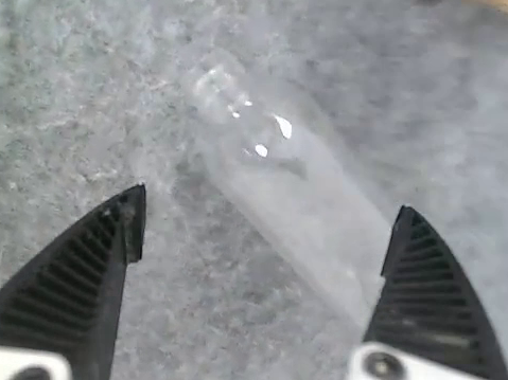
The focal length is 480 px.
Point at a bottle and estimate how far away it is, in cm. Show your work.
Pixel: (270, 148)
Edges: (251, 222), (340, 138)
Apparent span = √((340 − 251)² + (222 − 138)²) = 122 px
Real span ≈ 4.7 cm
Distance = focal length × real span / apparent span = 480 × 4.7 / 122 = 18.5 cm
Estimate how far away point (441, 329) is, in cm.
8.2
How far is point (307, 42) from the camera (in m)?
0.166
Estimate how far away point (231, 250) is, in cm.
19.3
